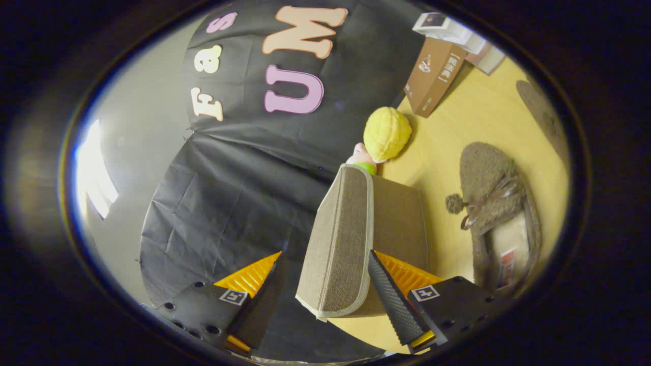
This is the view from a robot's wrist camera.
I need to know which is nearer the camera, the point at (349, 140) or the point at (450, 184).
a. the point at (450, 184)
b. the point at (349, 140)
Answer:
a
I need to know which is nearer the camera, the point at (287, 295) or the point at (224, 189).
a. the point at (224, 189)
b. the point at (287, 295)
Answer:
b
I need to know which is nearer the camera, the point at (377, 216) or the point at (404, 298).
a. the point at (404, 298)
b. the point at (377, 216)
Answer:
a
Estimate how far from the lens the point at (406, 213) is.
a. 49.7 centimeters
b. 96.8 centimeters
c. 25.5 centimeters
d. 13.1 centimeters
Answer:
c
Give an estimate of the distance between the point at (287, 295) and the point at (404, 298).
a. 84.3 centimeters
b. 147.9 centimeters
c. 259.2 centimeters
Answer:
a
